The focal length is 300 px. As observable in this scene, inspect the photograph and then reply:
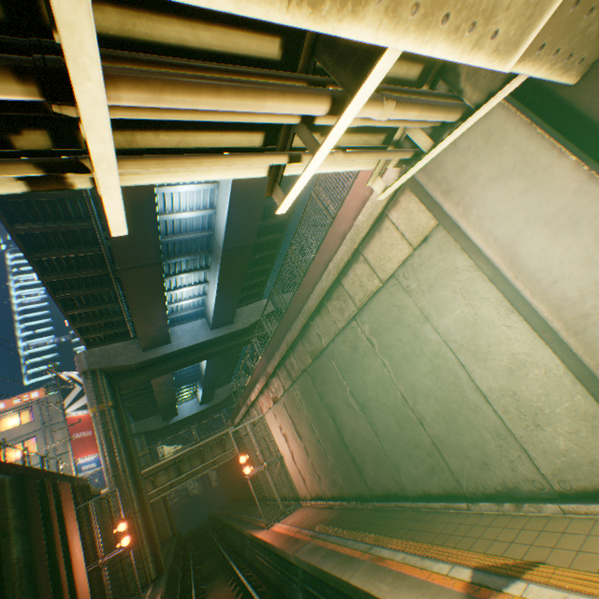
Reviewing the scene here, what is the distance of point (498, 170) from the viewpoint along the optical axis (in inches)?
145

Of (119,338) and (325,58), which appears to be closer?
(325,58)

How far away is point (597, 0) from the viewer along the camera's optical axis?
2.35 m

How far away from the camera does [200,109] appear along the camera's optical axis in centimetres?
210

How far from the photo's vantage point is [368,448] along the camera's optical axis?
9.20 m

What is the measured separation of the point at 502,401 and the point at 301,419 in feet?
30.1

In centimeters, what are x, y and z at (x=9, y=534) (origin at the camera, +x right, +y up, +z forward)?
(-801, -651, 828)

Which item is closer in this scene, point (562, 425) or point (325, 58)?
point (325, 58)

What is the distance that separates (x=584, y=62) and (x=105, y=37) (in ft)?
14.2

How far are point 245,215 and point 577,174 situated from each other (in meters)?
14.7

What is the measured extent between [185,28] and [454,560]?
790 cm

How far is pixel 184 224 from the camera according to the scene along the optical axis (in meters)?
16.8

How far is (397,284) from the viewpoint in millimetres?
6578

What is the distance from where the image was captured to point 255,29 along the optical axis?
260 centimetres

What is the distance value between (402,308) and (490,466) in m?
3.44

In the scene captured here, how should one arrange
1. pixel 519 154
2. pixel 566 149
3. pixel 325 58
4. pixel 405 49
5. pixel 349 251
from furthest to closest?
1. pixel 349 251
2. pixel 519 154
3. pixel 566 149
4. pixel 325 58
5. pixel 405 49

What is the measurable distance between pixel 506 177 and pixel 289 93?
2894 mm

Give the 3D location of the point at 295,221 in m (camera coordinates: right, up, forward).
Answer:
(-0.34, 6.38, 24.44)

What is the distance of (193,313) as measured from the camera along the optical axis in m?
25.5

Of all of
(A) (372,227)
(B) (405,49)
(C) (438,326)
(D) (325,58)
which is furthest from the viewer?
(A) (372,227)

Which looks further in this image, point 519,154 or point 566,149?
point 519,154

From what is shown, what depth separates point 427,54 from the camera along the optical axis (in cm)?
198

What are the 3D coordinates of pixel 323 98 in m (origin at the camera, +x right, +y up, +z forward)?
(0.20, 1.67, 2.49)
